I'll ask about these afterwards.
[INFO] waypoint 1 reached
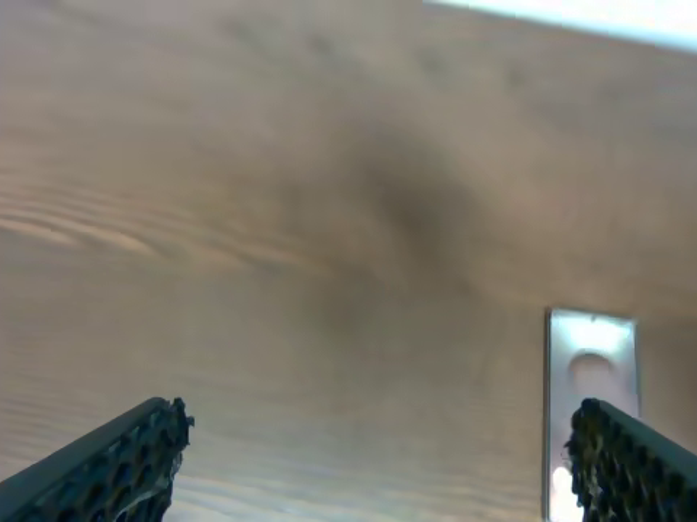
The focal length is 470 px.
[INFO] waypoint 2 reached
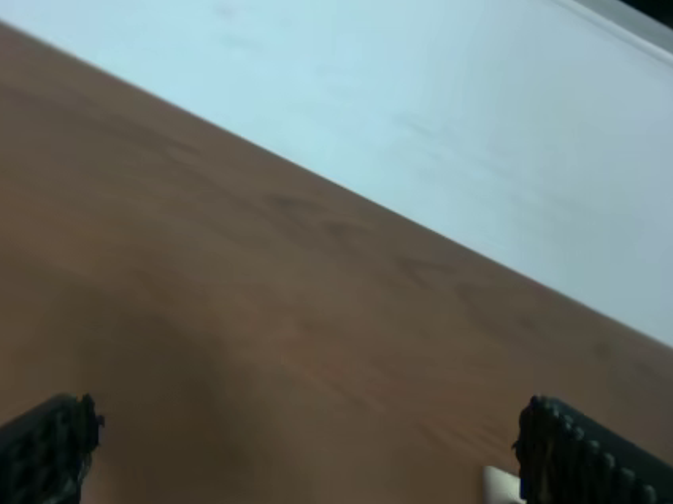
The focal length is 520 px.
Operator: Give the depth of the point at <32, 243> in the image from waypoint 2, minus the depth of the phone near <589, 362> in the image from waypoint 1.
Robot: 12 centimetres
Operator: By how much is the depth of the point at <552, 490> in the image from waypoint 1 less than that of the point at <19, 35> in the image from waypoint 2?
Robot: 36 centimetres
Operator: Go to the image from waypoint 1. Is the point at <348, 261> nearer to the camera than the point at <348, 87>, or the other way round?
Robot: The point at <348, 261>
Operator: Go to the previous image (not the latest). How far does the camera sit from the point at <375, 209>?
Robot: 43 centimetres
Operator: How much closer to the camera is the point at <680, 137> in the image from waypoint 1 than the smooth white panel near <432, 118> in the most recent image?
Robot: 21 centimetres
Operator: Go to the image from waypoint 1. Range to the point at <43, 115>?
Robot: 43 centimetres
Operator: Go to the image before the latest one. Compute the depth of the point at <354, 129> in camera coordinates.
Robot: 46 centimetres
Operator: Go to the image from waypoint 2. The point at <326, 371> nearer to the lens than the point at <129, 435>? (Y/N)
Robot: N
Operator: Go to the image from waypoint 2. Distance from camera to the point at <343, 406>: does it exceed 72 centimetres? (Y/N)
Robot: N
